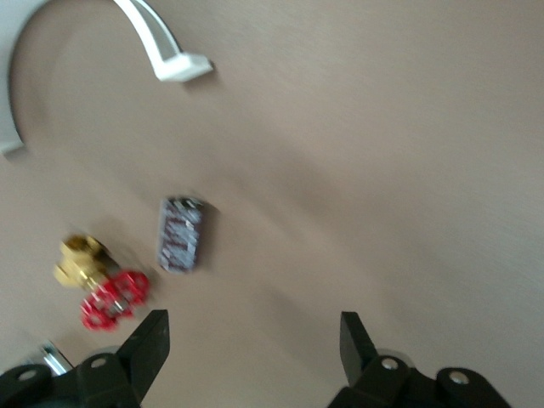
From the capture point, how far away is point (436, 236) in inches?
8.02

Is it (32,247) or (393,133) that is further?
(32,247)

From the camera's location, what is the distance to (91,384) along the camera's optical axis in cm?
9.5

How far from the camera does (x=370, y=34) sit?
0.18 m

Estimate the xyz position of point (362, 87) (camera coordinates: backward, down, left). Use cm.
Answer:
(-19.3, -7.1, -5.2)

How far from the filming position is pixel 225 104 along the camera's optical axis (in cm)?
21.5

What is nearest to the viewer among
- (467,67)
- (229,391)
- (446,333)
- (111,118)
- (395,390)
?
(395,390)

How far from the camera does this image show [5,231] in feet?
0.95

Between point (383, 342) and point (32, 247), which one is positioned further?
point (32, 247)

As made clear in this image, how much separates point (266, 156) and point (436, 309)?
15.0cm

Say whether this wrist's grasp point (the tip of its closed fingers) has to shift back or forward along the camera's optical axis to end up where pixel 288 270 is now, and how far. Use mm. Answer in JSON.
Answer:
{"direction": "forward", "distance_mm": 69}

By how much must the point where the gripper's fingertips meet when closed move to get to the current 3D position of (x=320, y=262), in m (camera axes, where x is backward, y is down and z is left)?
(-0.062, -0.025, -0.041)

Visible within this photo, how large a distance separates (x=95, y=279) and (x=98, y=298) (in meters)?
0.03

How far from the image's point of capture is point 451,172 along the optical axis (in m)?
0.19

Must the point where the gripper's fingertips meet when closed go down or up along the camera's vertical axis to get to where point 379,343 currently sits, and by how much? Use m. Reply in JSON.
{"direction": "down", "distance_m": 0.034}

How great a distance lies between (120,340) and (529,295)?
0.31 metres

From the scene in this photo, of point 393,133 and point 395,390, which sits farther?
point 393,133

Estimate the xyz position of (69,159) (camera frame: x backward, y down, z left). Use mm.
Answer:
(-255, -38, 160)

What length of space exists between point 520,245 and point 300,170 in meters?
0.14

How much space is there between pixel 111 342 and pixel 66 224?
11.3cm

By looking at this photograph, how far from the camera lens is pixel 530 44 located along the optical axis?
16.9 cm

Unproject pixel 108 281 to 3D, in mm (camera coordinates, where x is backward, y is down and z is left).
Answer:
(-229, 52, 116)

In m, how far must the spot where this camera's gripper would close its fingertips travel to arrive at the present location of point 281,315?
0.08

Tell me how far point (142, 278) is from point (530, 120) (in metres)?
0.27

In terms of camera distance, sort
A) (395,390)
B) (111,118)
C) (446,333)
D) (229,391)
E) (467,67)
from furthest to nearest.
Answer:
1. (229,391)
2. (111,118)
3. (446,333)
4. (467,67)
5. (395,390)

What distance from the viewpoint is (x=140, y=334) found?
128 millimetres

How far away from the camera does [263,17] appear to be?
196mm
